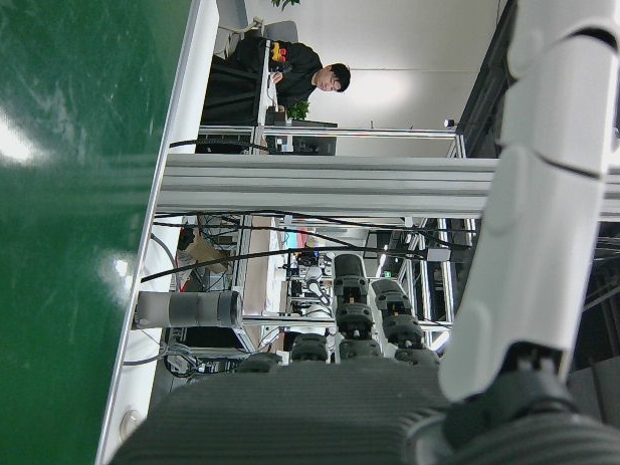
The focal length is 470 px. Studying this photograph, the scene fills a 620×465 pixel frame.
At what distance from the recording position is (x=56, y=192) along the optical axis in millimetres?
211

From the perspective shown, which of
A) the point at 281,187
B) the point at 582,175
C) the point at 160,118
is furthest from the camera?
the point at 281,187

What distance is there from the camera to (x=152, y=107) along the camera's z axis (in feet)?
1.070

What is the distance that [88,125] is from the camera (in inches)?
9.41

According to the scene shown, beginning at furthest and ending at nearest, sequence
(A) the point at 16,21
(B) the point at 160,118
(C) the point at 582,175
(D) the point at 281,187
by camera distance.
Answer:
1. (D) the point at 281,187
2. (B) the point at 160,118
3. (A) the point at 16,21
4. (C) the point at 582,175

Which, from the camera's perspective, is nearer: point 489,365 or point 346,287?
point 489,365

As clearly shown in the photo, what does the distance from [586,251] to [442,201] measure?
1.411 feet

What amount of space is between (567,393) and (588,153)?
0.033 metres

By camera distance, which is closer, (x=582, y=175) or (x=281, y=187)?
(x=582, y=175)

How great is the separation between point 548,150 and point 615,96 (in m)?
0.013

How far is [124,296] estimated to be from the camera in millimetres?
286

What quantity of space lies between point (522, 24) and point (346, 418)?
0.070m

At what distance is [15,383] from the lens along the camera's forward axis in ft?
0.607

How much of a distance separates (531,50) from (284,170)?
431 mm

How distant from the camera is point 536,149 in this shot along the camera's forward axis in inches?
2.65

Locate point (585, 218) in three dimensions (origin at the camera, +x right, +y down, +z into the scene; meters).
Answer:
(0.038, -0.002, 0.064)

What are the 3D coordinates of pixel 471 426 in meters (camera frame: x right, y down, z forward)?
(0.024, 0.029, 0.068)

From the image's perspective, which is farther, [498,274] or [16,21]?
[16,21]

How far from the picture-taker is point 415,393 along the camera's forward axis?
0.280 ft

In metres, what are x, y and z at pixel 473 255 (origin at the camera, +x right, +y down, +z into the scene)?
(0.029, 0.004, 0.082)

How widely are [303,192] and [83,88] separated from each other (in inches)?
10.95

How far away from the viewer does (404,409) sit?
0.081 m

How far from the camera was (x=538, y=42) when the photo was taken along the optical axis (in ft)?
0.231
